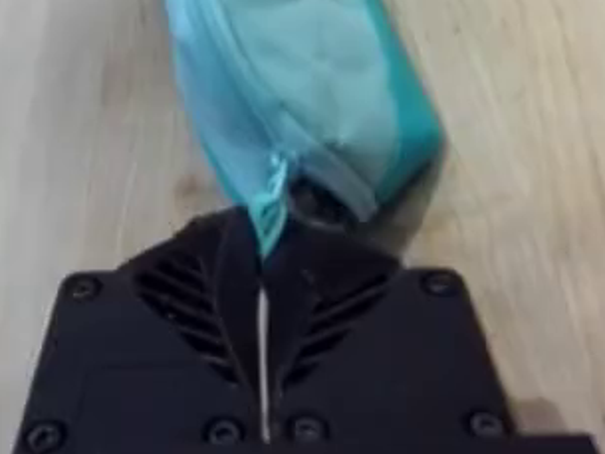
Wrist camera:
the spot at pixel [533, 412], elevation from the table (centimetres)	0.0
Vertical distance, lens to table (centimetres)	21.8
